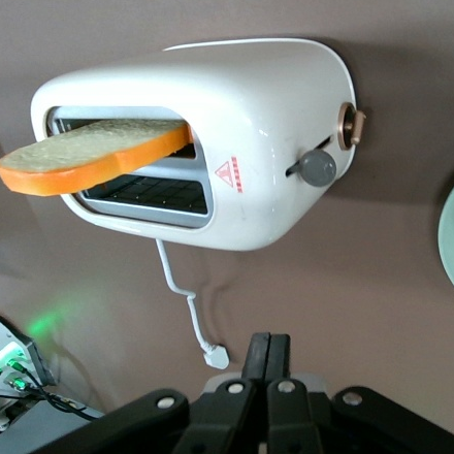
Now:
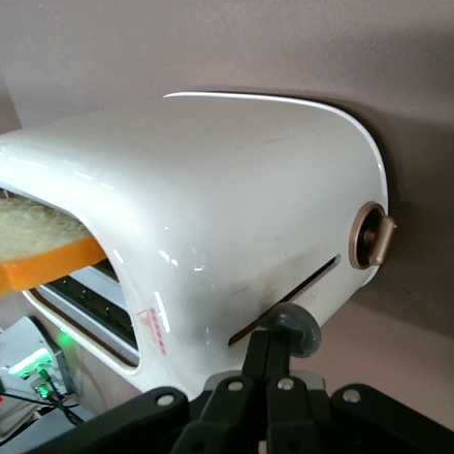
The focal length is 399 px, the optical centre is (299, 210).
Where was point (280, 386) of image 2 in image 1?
on the gripper
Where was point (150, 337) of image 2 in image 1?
[227, 185]
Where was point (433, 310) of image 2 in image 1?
[393, 185]
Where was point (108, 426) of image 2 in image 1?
on the gripper
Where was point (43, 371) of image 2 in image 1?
[17, 365]
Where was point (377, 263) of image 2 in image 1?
[355, 143]
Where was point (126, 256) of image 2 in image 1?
[214, 129]
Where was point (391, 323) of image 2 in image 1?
[363, 205]
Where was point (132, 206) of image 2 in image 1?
[216, 90]
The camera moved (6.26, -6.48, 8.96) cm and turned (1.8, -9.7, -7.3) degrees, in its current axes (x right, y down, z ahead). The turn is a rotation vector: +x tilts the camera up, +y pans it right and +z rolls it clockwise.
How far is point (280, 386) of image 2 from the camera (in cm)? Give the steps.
Match in image 1: it moves with the camera, so can't triangulate
Depth by eye ~ 11.0 cm
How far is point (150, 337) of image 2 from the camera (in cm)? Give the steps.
Match in image 1: (227, 185)
Lens distortion: small
With the camera's turn undone = (227, 185) rotated by (-1.8, 9.7, 7.3) degrees = (298, 193)
Shift in x = 298 - 150 = 148 px
Pixels from centre = 298 - 299 = -1 px
Depth = (focal length * move right - pixels from centre * move ahead) / shift = (399 * 6.26 - (-1) * 8.96) / 148 = (2497.74 - (-8.96)) / 148 = 2506.7 / 148 = 16.9 cm
